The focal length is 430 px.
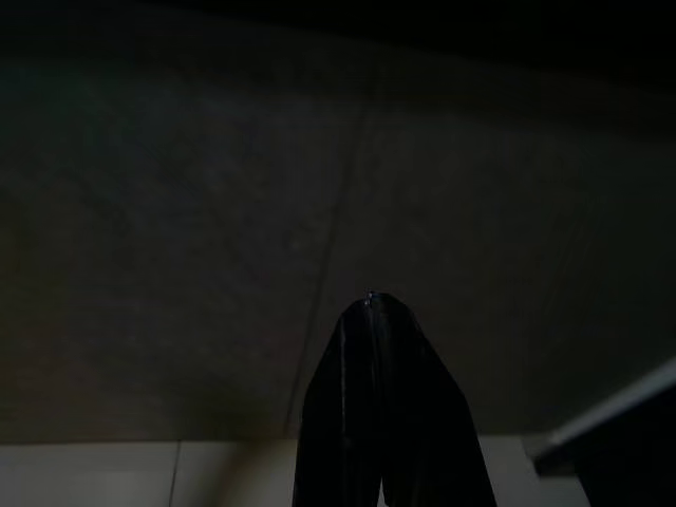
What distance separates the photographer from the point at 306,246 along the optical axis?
387 millimetres

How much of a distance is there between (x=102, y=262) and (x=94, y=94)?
0.173m

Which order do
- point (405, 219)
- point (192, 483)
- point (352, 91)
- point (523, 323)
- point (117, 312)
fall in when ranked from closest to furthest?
point (352, 91) → point (405, 219) → point (117, 312) → point (523, 323) → point (192, 483)

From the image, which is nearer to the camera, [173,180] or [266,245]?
[173,180]

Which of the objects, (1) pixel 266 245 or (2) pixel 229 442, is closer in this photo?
(1) pixel 266 245

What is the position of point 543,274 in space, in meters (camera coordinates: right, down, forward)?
(0.219, 0.027, 0.450)

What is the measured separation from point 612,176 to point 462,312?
0.687 ft

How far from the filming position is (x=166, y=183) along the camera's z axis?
323 millimetres

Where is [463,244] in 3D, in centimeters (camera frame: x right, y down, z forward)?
(11.9, -0.4, 40.2)

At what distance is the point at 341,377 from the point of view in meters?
0.075

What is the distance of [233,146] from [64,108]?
107mm

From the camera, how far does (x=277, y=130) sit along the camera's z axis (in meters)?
0.295

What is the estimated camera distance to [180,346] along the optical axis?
506 millimetres

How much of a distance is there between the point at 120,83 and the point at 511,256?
1.189 ft

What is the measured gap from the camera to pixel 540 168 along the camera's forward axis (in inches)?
13.34

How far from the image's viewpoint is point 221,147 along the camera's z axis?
30.2 cm

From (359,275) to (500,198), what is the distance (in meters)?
0.149

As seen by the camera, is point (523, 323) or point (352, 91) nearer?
point (352, 91)

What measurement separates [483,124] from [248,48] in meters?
0.167

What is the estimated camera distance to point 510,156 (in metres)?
0.328

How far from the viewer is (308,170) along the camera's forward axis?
32.3 centimetres

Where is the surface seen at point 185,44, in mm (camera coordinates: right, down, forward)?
(-88, -118, 246)

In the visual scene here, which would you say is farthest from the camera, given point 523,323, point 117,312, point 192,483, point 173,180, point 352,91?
point 192,483
